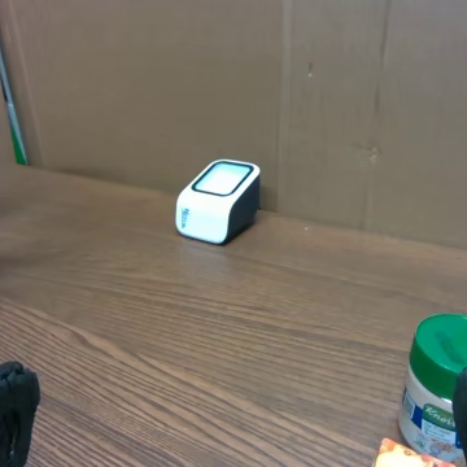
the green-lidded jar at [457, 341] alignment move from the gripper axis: 13.3 centimeters right; 10.9 centimeters down
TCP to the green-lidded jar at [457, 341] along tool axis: 15.0 centimeters
